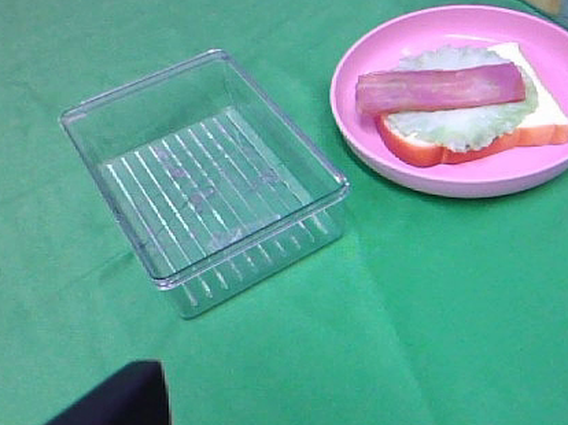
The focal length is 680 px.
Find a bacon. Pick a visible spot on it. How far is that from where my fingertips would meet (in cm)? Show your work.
Where the fingertips would meet: at (373, 404), depth ≈ 12.1 cm
Bacon: at (489, 84), depth ≈ 50.5 cm
Ahead = object depth − fingertip depth = 50.5 − 12.1 = 38.4 cm
Right of the fingertips ≈ 8.6 cm
Down from the fingertips ≈ -13.8 cm
Distance = √(ahead² + right² + down²) = √(38.4² + 8.6² + (-13.8)²) = 41.7 cm
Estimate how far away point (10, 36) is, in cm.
64.6
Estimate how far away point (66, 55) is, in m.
0.62
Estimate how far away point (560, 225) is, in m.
0.46
